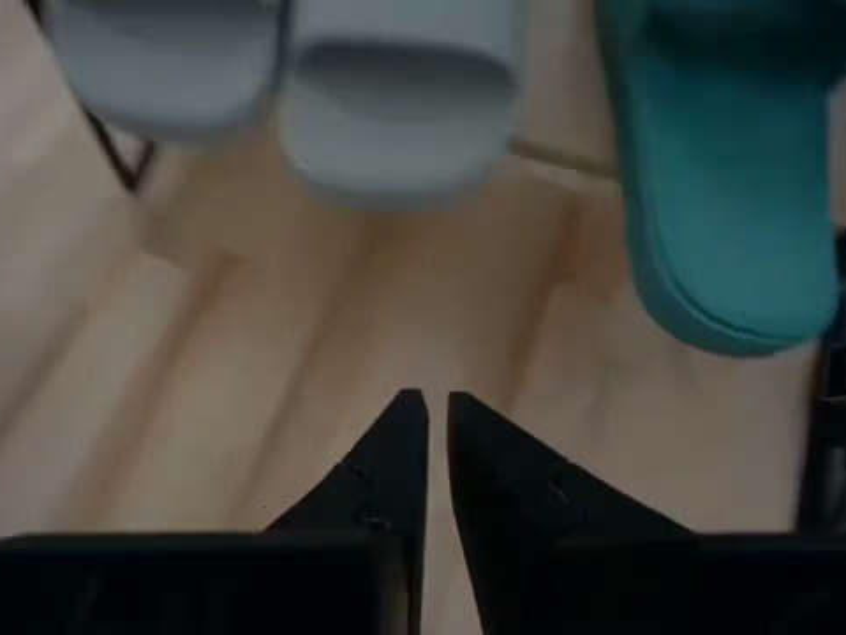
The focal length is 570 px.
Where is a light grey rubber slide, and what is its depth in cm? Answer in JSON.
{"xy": [400, 99], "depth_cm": 21.8}
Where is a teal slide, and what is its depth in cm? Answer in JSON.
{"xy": [725, 67], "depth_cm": 25.6}
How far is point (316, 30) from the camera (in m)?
0.22
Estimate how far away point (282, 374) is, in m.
0.37
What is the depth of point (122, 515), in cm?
33.4
